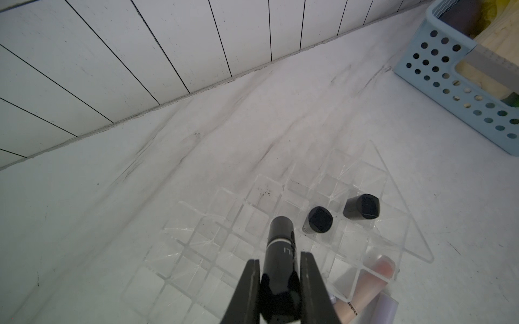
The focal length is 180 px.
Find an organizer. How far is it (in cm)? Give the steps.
Position in the image: (181, 287)
Edges: (122, 299), (405, 203)
Span in pixels = √((405 - 122)² + (299 - 203)²) = 299 px
Actual span ≈ 34.0 cm
Depth = focal length × actual span / span in pixels = 180 × 34.0 / 299 = 20.5 cm
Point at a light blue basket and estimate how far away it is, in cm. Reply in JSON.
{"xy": [438, 46], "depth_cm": 21.6}
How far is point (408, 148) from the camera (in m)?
0.242
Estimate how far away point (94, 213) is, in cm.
22.9
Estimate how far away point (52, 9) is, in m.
0.170
